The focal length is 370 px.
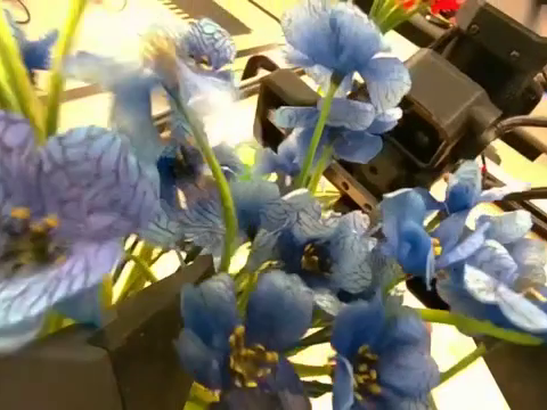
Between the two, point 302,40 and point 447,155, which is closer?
point 302,40

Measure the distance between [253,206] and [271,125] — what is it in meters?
0.15

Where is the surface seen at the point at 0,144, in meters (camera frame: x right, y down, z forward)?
(-0.047, -0.010, 0.067)

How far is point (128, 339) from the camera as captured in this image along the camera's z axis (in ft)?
0.21

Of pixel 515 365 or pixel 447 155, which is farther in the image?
pixel 447 155

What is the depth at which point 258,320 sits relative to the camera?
3.24 inches

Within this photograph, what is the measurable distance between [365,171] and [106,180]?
0.559ft

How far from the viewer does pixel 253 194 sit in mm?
107

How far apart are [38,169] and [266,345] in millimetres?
56

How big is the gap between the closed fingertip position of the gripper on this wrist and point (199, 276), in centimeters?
4.1

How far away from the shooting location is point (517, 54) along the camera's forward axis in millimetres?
189

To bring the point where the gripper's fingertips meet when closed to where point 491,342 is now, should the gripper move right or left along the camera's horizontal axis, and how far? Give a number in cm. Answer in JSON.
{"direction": "right", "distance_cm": 3.3}

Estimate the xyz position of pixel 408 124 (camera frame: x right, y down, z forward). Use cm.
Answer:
(7.0, -4.1, 18.5)

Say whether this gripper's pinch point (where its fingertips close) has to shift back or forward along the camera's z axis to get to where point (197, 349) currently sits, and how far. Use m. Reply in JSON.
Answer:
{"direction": "back", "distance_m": 0.029}

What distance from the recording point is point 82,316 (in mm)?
68

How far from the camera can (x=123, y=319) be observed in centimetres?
6.9

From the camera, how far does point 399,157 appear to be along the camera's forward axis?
206 millimetres

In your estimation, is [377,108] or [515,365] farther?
[377,108]

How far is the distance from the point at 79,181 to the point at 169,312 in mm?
30

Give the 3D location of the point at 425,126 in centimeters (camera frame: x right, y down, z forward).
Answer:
(7.5, -3.8, 17.6)

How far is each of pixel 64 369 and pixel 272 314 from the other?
0.04 m

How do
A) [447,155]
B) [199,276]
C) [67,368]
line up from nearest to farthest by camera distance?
[67,368], [199,276], [447,155]

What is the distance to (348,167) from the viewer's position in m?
0.22

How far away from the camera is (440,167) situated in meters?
0.19

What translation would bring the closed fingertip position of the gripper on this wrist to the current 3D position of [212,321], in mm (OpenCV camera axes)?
(-33, 5, -28)

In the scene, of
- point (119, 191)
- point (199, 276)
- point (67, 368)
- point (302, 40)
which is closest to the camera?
point (67, 368)

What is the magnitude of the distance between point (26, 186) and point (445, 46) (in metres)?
0.23
